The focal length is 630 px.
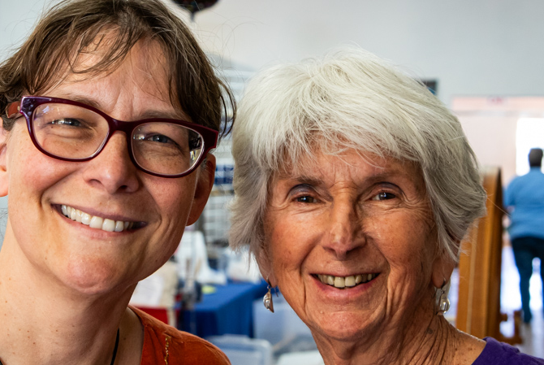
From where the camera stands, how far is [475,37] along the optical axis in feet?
29.2

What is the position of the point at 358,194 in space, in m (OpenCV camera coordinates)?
(0.18, 0.03, 1.33)

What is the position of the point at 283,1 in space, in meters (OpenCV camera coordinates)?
(0.16, -2.60, 9.14)

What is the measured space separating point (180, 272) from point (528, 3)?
7.18m

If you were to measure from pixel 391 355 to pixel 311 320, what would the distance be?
0.67 ft

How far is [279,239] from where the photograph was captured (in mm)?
1412

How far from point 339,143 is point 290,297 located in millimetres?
369

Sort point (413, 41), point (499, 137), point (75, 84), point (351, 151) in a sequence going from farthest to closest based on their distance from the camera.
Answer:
point (499, 137)
point (413, 41)
point (351, 151)
point (75, 84)

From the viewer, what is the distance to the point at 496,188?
1829mm

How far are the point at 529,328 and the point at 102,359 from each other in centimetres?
742

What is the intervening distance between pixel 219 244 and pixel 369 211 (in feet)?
13.1

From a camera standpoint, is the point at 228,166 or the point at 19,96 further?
the point at 228,166

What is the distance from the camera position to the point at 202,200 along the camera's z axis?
4.48 ft

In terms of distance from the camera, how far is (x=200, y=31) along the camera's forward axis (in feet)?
4.60

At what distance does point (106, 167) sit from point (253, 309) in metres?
3.94

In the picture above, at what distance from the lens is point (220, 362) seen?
1.49 m

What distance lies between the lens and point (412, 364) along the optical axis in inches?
55.8

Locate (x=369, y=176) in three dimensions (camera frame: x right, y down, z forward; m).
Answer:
(0.20, -0.01, 1.32)

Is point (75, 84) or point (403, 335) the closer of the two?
point (75, 84)

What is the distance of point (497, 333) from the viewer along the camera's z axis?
2052 millimetres

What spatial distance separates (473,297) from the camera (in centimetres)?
181

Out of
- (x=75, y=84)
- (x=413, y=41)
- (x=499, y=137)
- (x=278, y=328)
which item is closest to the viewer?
(x=75, y=84)

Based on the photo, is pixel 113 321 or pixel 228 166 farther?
pixel 228 166
